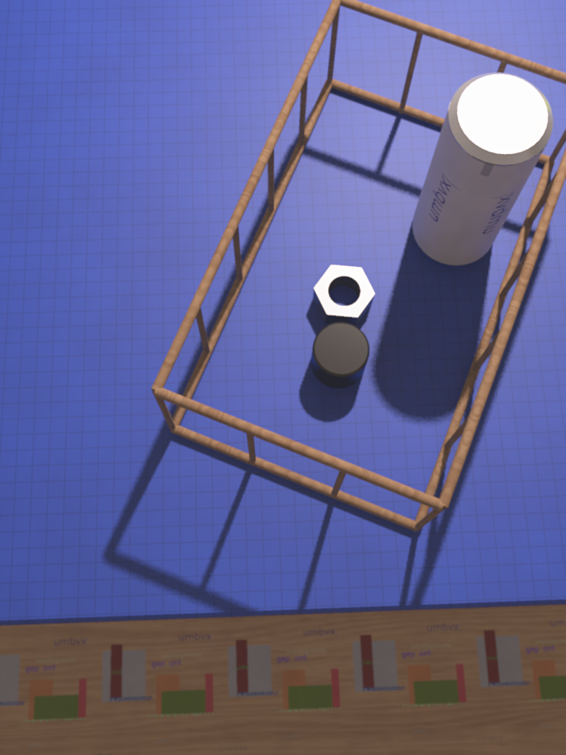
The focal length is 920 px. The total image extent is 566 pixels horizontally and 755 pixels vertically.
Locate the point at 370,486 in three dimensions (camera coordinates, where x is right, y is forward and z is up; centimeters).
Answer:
(5.1, 54.3, -6.5)

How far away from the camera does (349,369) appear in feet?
1.752

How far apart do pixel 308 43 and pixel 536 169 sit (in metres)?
0.177

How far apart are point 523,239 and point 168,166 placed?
233 millimetres

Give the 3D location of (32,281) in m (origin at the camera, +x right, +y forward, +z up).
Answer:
(-0.157, 0.577, 0.060)

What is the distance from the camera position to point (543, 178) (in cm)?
59.4

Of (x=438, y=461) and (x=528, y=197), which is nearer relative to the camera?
(x=438, y=461)

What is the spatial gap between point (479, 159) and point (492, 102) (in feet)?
0.102

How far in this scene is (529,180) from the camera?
601 mm

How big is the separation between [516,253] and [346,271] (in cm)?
11.0

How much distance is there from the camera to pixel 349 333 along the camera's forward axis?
1.772 feet

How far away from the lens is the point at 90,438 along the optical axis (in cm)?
55.0

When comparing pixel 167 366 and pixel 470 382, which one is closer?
pixel 167 366

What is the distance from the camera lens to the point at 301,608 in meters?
0.523

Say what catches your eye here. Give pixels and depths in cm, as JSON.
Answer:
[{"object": "cylinder", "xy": [340, 355], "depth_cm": 53.6}, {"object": "can", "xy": [480, 166], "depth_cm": 46.4}]

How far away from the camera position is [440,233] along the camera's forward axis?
0.546 meters

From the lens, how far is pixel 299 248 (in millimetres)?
585
